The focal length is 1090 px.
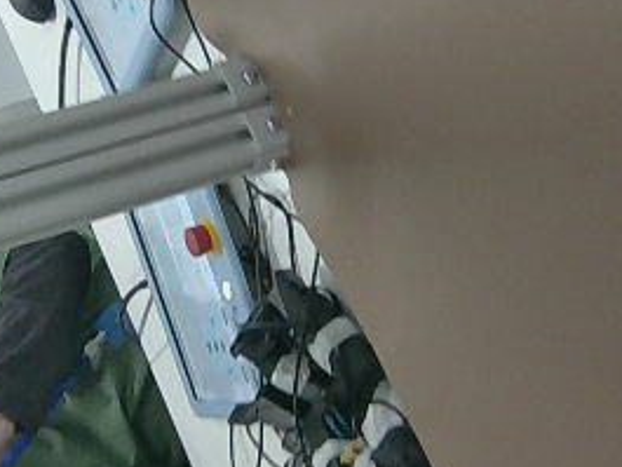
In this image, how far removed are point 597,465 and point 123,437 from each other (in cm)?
103.7

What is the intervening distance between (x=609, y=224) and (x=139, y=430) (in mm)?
1114

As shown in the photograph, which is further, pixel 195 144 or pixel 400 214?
pixel 195 144

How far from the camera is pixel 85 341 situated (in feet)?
4.67

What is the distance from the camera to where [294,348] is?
888 millimetres

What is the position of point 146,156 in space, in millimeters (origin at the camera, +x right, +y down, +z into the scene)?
(-93, -44, 615)

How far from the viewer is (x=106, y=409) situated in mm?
1466

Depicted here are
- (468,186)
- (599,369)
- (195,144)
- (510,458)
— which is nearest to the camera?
(599,369)

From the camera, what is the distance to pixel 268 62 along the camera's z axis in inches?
25.69

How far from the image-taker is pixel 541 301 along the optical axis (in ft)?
1.68

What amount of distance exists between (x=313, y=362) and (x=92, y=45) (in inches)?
16.83

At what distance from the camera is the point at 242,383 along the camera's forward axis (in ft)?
3.36

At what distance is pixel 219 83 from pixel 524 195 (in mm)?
225

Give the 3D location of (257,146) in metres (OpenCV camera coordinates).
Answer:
(-0.032, -0.051, 0.644)

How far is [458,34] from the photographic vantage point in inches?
19.74

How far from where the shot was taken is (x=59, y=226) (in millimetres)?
591

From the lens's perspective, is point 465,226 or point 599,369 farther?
point 465,226

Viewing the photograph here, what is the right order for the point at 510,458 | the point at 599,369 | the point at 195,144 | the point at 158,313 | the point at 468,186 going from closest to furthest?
the point at 599,369 → the point at 468,186 → the point at 510,458 → the point at 195,144 → the point at 158,313

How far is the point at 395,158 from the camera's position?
57.4cm

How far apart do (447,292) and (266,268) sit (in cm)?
40.6

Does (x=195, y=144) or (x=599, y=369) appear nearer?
(x=599, y=369)

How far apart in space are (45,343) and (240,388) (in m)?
0.42

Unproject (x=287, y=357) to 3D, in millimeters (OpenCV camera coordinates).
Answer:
(-20, 101, 900)
